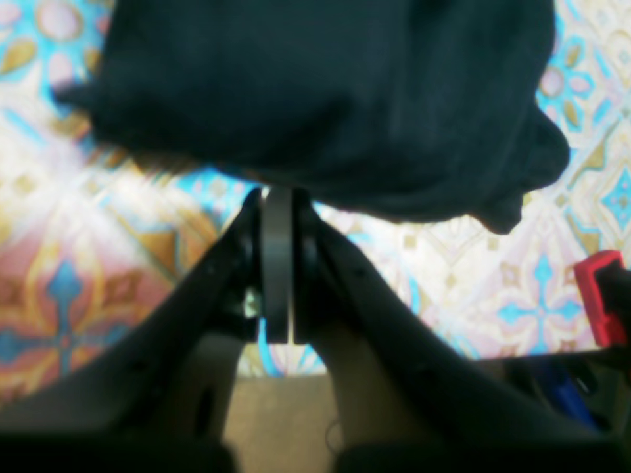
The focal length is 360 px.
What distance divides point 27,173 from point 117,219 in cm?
4.0

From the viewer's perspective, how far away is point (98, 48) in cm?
14.7

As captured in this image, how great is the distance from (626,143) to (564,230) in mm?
77

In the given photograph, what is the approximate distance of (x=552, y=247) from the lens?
23.5 cm

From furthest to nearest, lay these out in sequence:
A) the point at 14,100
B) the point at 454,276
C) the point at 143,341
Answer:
the point at 454,276
the point at 14,100
the point at 143,341

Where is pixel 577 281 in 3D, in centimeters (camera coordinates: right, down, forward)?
(16.5, 2.9, 24.3)

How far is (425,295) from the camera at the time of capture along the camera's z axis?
20.3 cm

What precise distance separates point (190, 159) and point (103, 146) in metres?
0.04

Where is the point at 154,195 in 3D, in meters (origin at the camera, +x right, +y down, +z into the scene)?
(-0.073, -0.019, 0.158)

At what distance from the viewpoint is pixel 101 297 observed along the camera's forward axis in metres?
0.15

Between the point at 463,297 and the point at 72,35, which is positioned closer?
the point at 72,35

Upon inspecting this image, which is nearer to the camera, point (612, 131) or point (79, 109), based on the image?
point (79, 109)

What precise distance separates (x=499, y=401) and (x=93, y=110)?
164mm

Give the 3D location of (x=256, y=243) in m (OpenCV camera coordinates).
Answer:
(-0.016, 0.002, 0.094)

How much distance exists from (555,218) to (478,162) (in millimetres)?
90

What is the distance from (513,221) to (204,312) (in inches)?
8.04

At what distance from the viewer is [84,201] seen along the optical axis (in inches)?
5.81

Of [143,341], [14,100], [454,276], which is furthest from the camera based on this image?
[454,276]

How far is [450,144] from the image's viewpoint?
17.3cm

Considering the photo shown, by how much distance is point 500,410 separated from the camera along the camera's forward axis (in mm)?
52

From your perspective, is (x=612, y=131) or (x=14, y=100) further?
(x=612, y=131)

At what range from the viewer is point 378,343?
6.4 centimetres

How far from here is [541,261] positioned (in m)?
0.23
